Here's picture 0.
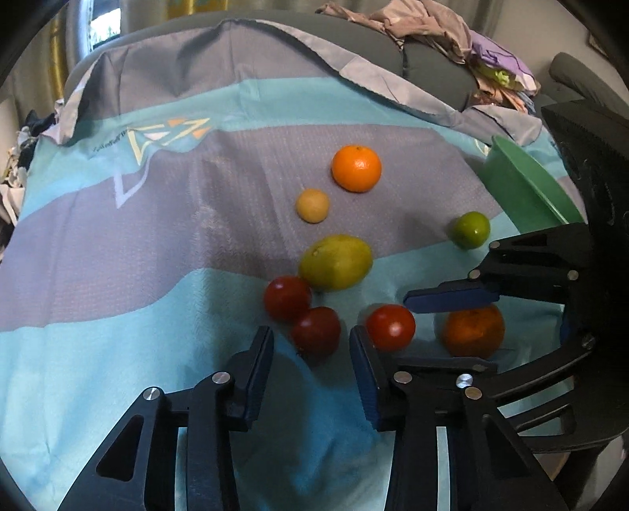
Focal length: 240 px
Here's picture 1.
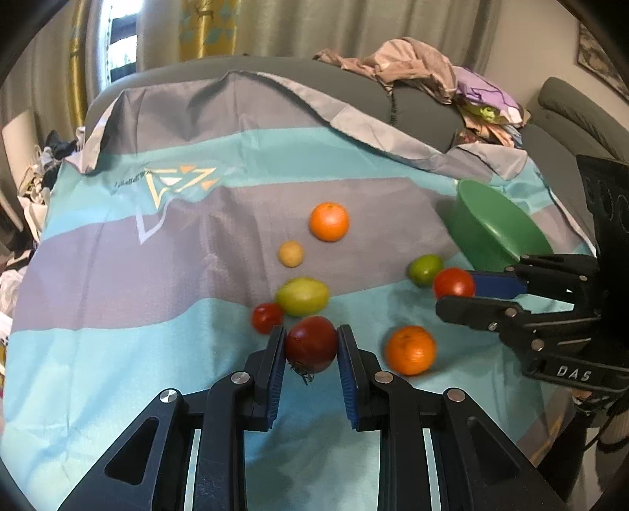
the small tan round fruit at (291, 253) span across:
27 mm
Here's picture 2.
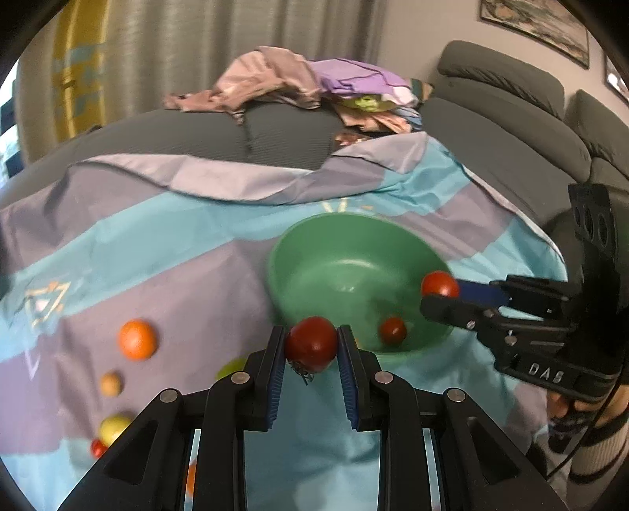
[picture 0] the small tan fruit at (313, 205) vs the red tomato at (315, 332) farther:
the small tan fruit
